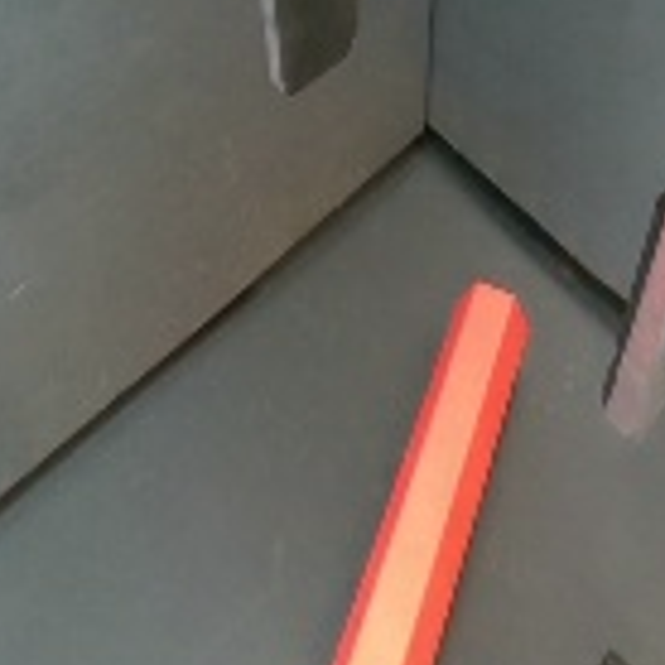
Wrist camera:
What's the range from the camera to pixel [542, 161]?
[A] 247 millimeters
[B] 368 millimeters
B

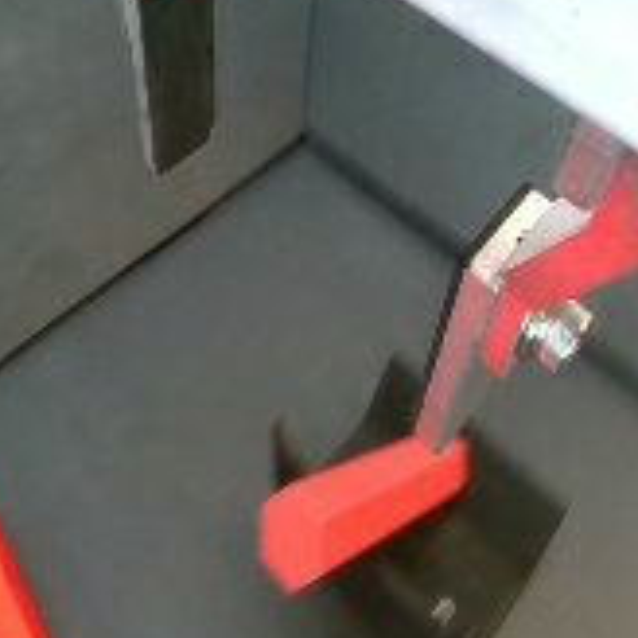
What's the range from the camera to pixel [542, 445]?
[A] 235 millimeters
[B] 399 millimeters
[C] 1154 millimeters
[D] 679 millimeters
B

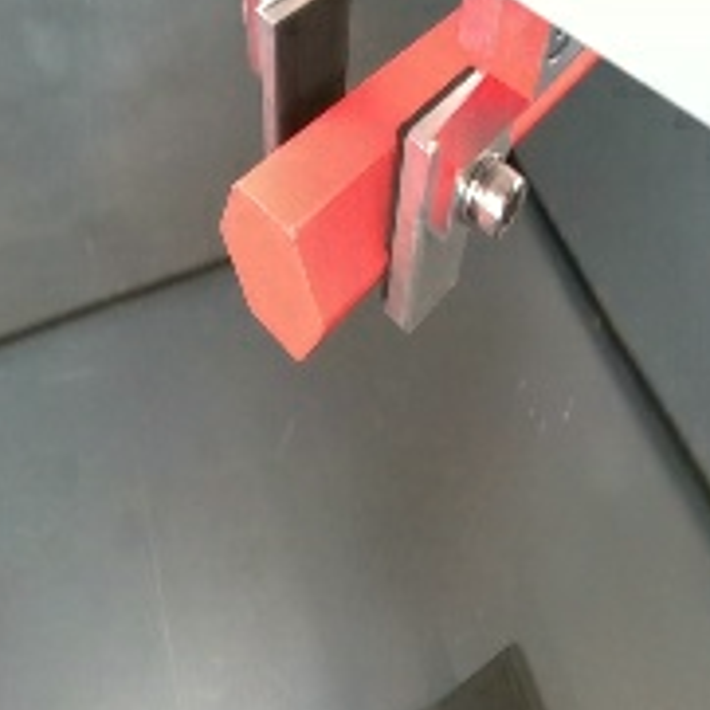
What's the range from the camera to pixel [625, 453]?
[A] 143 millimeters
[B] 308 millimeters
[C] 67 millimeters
B

